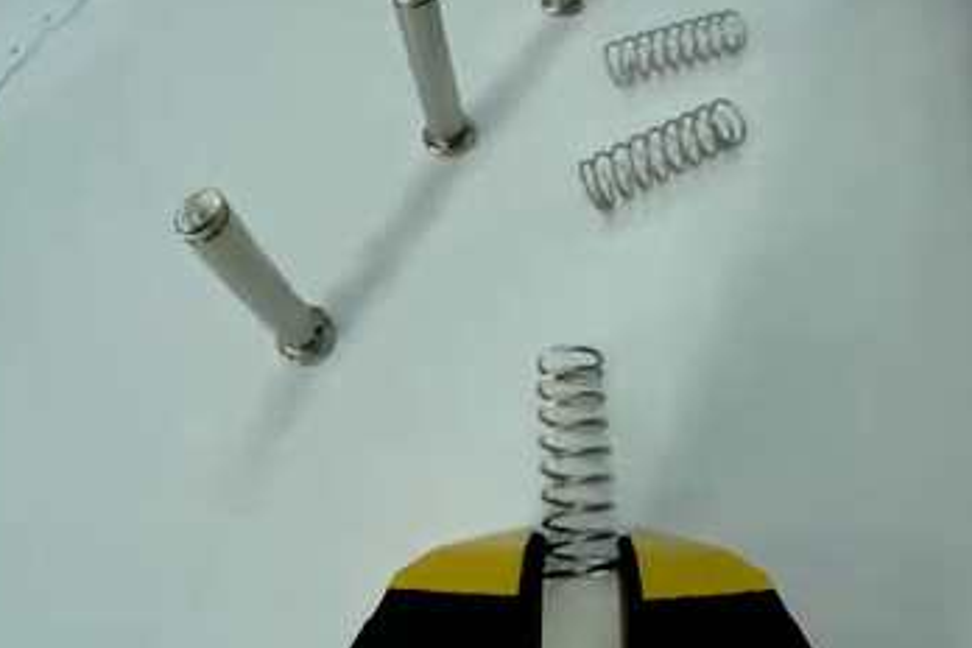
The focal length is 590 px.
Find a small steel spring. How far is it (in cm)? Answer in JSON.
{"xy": [571, 370], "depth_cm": 14.3}
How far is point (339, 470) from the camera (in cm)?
13.1
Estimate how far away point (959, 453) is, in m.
0.126
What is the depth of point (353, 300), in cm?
15.4
